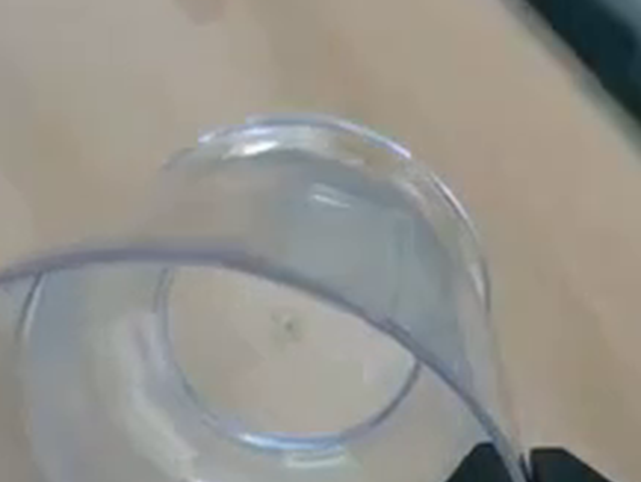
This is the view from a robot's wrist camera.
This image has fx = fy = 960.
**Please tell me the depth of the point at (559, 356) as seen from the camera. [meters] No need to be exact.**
Somewhere near 0.30 meters.

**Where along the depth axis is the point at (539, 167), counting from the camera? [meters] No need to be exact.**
0.31 meters.

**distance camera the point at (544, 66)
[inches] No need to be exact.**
About 13 inches from the camera.

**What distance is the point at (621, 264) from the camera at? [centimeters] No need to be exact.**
It's 30 centimeters away.

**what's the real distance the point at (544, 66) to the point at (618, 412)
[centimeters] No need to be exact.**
Straight line: 12 centimeters.

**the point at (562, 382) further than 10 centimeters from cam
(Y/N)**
Y

